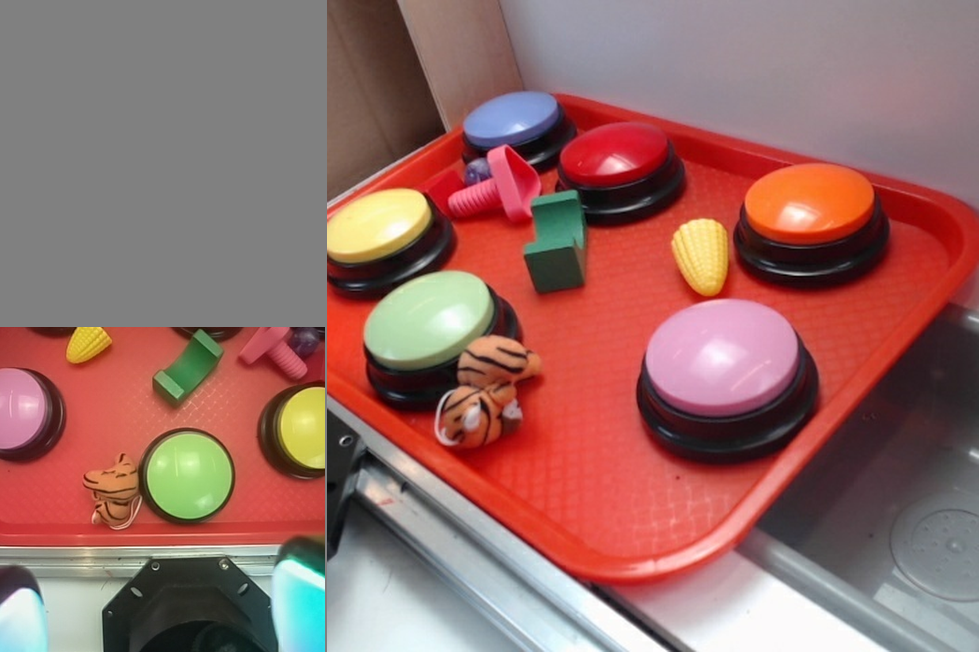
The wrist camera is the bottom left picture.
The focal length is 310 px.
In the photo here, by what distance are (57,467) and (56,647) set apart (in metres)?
0.165

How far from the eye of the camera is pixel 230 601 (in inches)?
9.97

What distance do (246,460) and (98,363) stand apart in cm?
16.6

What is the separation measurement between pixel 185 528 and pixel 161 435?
0.276 feet

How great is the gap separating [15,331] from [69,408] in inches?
3.75

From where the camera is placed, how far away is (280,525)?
281 millimetres

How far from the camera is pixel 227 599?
10.02 inches

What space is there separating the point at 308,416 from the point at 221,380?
0.280ft

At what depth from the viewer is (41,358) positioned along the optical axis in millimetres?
281

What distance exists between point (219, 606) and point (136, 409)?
181 millimetres

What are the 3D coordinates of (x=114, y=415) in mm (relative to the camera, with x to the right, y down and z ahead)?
(-44, -68, 282)

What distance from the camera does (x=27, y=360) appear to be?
28.1 centimetres

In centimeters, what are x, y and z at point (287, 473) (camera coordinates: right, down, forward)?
(11.6, -1.5, 28.4)

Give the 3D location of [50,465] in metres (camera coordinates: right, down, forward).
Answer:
(-0.103, -0.022, 0.280)

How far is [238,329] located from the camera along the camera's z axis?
0.906 feet

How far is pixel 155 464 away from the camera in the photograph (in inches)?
9.84

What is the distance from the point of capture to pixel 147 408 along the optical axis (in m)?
0.282

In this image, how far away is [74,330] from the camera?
0.910 ft
